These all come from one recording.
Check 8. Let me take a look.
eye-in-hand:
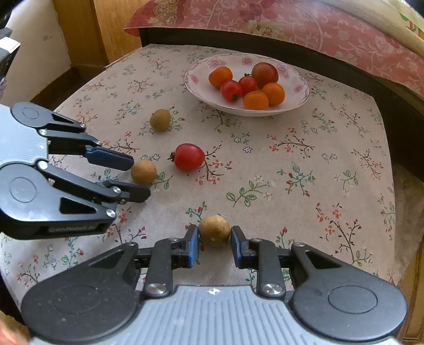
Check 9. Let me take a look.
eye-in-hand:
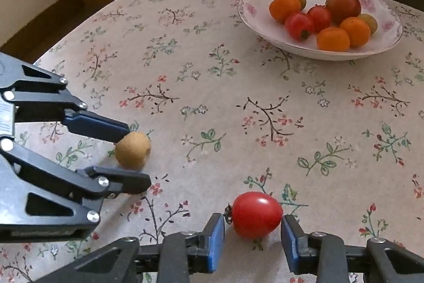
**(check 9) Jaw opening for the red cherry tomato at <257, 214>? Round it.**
1 inch

